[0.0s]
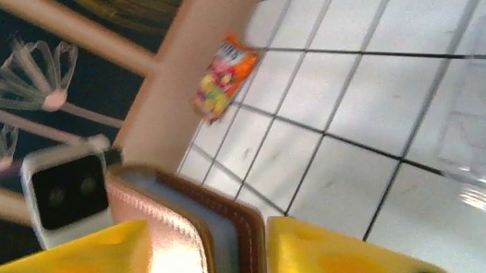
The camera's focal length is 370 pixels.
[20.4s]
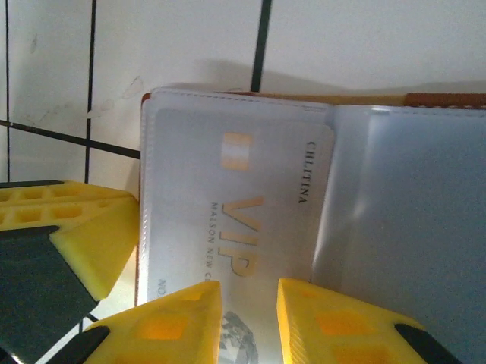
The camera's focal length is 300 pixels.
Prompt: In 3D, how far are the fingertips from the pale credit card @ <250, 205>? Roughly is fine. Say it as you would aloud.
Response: Three centimetres.

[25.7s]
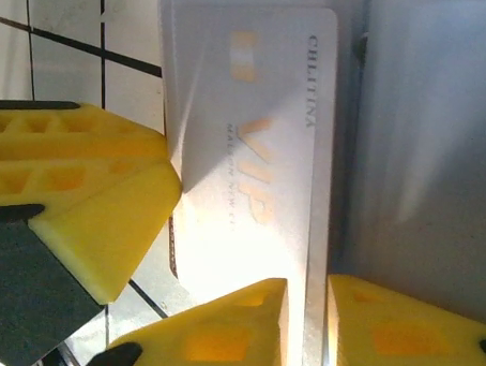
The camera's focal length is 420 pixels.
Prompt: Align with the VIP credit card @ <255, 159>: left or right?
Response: Left.

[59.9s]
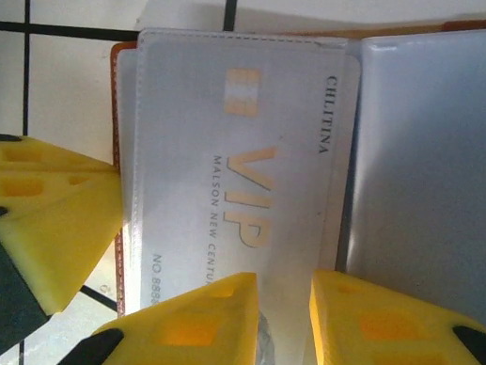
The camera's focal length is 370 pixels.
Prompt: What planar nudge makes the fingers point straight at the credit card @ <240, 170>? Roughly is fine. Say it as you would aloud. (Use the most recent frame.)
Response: Left one centimetre; up three centimetres.

